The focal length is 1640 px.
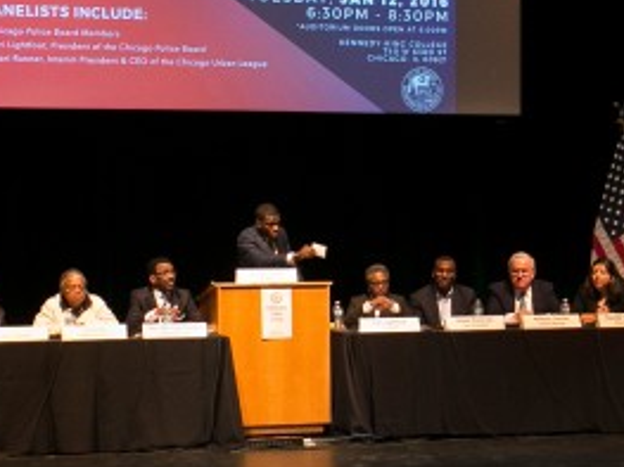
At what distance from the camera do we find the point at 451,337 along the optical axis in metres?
9.24

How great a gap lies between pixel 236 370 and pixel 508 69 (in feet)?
11.5

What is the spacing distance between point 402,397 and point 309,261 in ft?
13.0

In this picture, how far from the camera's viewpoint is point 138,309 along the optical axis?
9347 millimetres

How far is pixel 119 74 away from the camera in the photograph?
34.9ft

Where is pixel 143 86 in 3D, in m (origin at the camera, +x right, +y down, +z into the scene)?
(-1.08, -0.95, 10.69)

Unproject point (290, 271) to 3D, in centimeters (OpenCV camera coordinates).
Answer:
(-12, 21, 918)

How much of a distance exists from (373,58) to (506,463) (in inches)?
147

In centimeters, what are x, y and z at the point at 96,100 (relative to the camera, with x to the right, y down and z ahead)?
(-137, -84, 1058)

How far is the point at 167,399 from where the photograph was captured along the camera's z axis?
8880 millimetres

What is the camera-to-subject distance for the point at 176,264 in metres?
13.1

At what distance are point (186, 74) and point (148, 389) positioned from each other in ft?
8.76

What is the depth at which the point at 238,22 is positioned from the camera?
10.8 meters

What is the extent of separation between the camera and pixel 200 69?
1079 centimetres

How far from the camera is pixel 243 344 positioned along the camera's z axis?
355 inches

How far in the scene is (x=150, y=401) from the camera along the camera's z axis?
885cm

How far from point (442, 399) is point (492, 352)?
1.29ft
